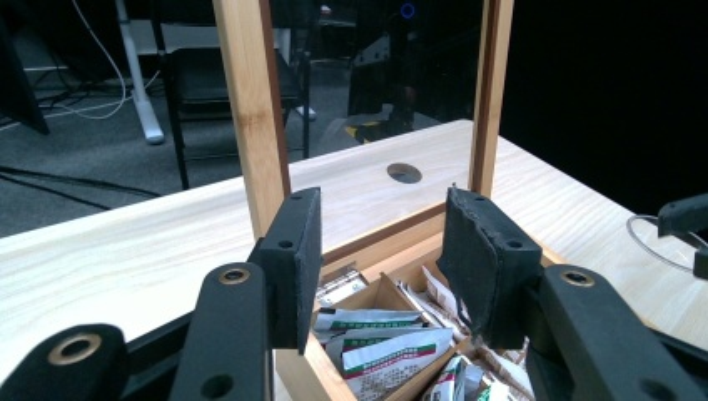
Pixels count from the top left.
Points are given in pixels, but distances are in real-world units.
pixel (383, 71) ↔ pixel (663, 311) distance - 0.39 metres
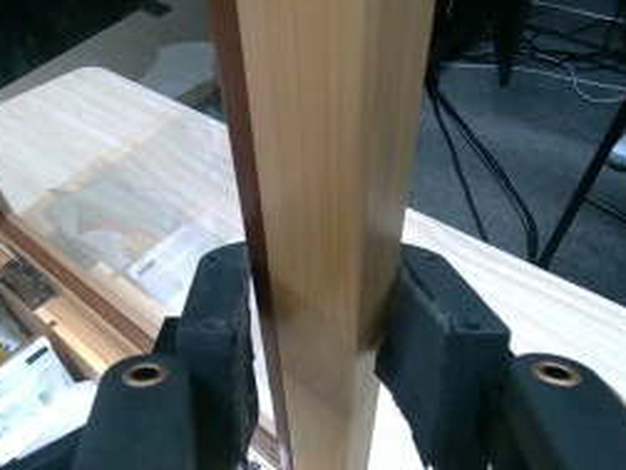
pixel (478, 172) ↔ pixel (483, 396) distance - 1.47 metres
